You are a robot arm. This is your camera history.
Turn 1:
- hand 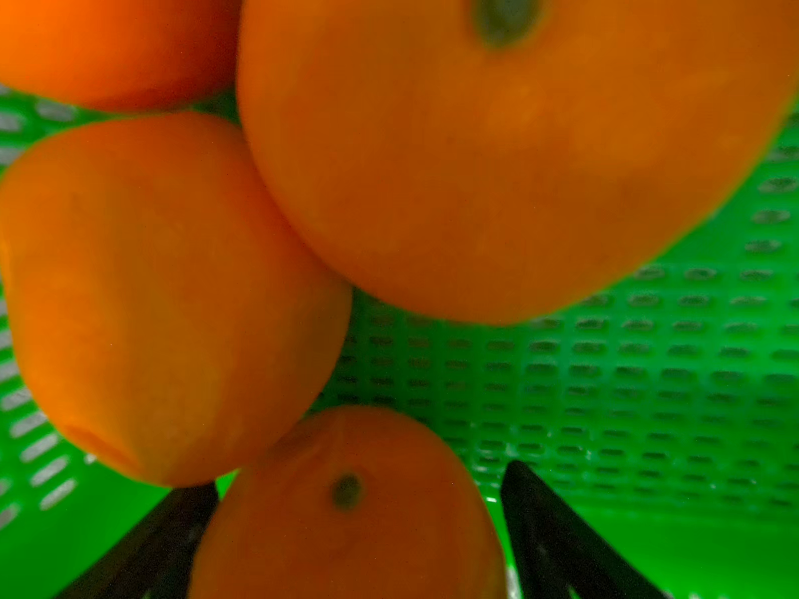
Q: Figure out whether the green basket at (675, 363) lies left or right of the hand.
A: Right.
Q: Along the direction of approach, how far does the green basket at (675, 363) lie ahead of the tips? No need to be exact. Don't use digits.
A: Eleven millimetres.
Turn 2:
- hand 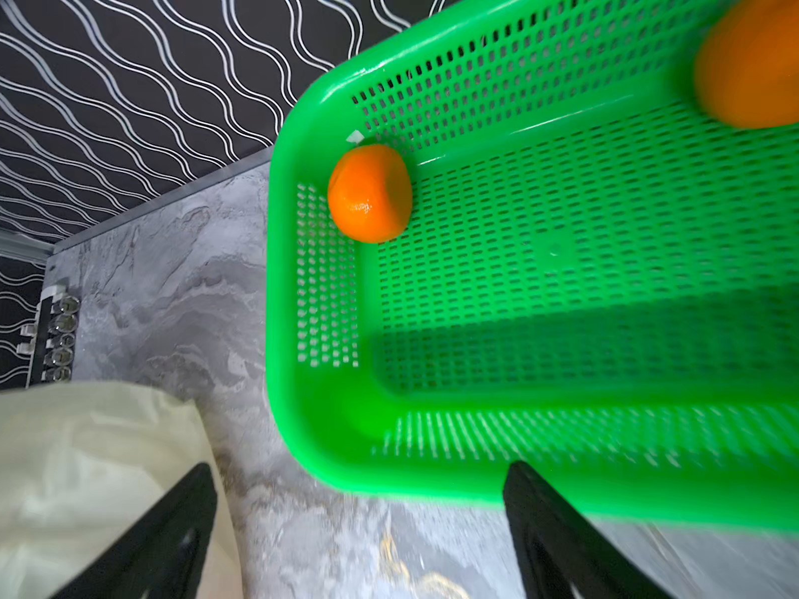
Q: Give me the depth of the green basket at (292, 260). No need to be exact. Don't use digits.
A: Two hundred forty-four millimetres.
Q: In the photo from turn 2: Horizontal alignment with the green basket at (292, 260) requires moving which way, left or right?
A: Left.
